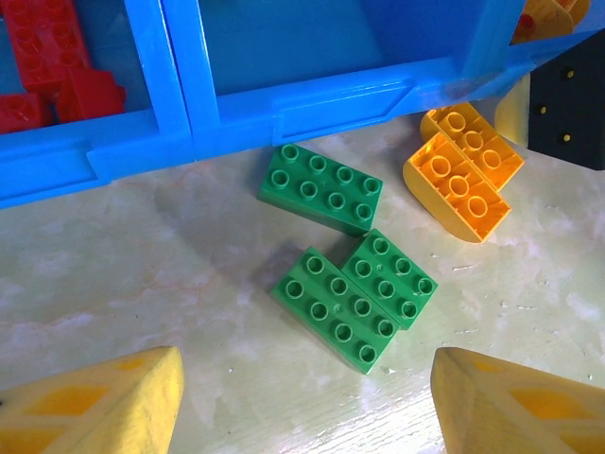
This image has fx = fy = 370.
Seen from the camera, does reaching the green brick at <305, 183> from its right put the hand between the orange lego at <441, 179> and the green brick at <305, 183>?
A: yes B: no
A

A gripper sweeps horizontally across the image from the left edge to the right edge. Which does it pass first, the green brick at <305, 183> or the orange lego at <441, 179>?
A: the orange lego B: the green brick
B

